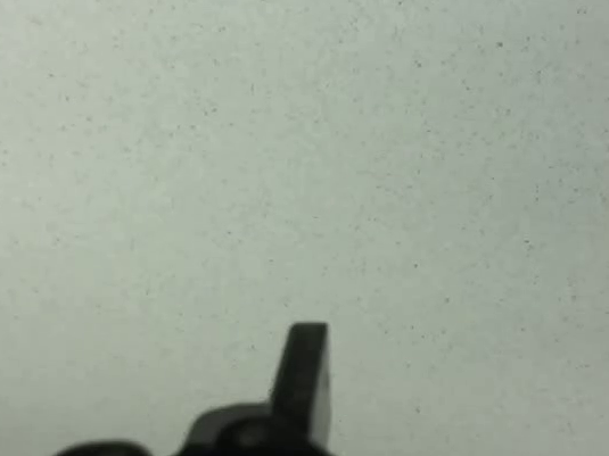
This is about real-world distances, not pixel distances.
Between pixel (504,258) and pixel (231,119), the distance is 0.201 metres.
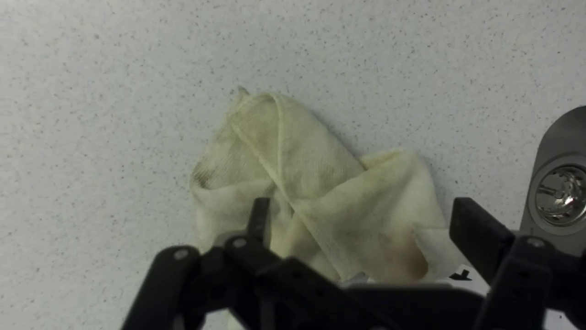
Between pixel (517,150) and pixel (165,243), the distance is 0.295 metres.
